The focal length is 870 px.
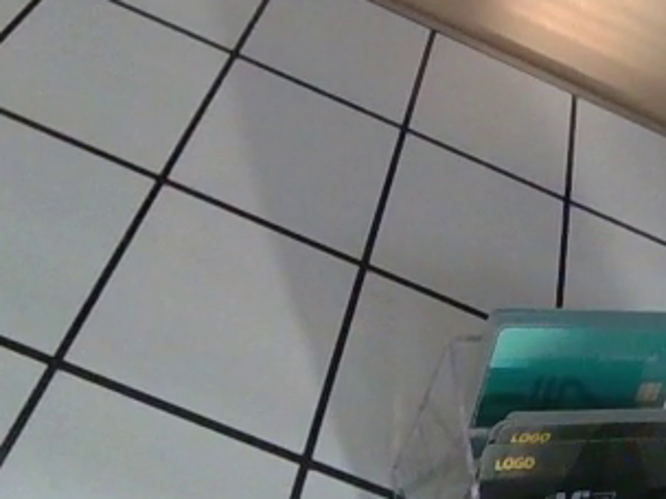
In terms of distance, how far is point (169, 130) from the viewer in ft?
1.36

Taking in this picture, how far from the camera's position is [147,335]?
13.70 inches

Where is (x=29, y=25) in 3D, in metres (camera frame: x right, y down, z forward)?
(-0.148, -0.110, 0.423)

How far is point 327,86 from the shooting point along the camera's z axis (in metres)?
0.47

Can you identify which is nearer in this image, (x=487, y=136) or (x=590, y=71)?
(x=487, y=136)

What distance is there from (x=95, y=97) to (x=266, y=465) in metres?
0.19

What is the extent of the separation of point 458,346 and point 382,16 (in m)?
0.28

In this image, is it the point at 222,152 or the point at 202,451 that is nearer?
the point at 202,451

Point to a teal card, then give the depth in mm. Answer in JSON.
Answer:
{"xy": [583, 366], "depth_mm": 322}

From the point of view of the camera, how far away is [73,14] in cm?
43.8

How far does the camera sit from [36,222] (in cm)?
36.2

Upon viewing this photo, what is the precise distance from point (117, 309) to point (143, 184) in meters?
0.07

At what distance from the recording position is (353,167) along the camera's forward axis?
0.44 m

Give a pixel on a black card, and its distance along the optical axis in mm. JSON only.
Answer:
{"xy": [594, 480], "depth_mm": 311}

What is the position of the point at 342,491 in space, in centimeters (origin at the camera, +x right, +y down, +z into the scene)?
(0.4, 9.0, 33.6)

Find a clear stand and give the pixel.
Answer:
(452, 465)

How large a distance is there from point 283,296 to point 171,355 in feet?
0.18

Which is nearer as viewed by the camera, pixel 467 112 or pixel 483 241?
pixel 483 241

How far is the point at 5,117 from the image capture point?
1.270 feet

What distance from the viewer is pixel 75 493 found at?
306 mm
